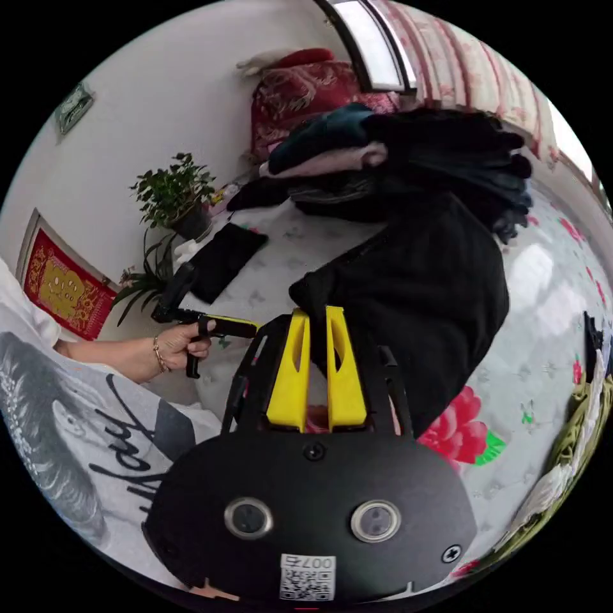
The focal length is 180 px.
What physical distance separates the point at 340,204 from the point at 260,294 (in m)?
0.42

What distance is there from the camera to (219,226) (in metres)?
0.93

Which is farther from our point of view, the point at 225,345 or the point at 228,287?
the point at 228,287

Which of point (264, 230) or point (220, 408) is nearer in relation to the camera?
point (220, 408)

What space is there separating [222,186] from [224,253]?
87.4 cm

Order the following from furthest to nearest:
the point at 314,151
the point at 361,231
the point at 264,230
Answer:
the point at 264,230, the point at 361,231, the point at 314,151

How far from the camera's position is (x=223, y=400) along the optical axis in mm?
425

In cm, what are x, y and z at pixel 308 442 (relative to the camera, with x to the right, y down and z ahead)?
(0.0, 4.0, 4.6)

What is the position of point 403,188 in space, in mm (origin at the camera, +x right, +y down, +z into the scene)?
(280, -356, 402)

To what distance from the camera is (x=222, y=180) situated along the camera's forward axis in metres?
1.07

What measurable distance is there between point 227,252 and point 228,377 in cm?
52.1

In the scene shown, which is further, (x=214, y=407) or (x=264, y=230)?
(x=264, y=230)

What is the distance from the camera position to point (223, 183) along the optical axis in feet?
3.57

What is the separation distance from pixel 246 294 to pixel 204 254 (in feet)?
1.24

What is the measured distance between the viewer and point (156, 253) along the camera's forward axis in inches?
42.21

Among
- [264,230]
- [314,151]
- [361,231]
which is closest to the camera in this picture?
[314,151]

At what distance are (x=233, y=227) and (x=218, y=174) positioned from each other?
0.72 m

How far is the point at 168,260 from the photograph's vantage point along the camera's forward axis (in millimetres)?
1088

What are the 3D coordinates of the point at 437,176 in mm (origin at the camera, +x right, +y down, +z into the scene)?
(334, -347, 306)

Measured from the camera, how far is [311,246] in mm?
620

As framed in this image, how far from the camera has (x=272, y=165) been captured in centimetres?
48.5

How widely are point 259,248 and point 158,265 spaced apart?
1.06 m

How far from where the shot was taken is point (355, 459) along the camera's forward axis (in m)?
0.04
